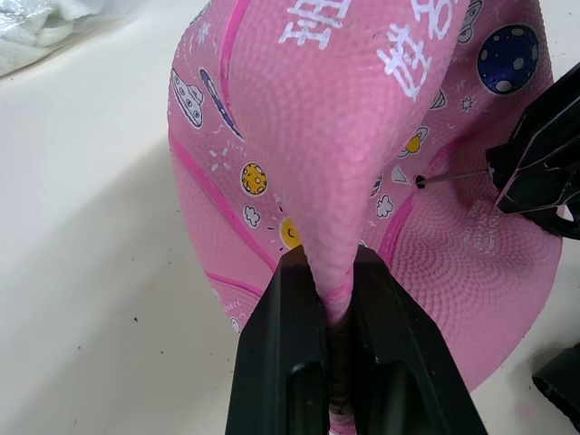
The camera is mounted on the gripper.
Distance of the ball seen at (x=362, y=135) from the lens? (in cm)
6.0 cm

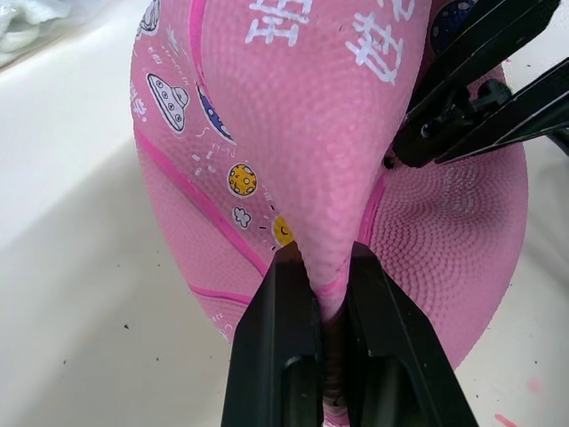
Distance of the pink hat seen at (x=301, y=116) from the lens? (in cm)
6.0 cm

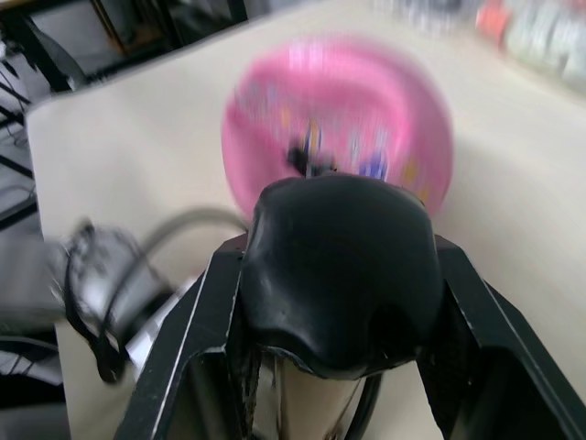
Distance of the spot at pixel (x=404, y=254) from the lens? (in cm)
6.3 cm

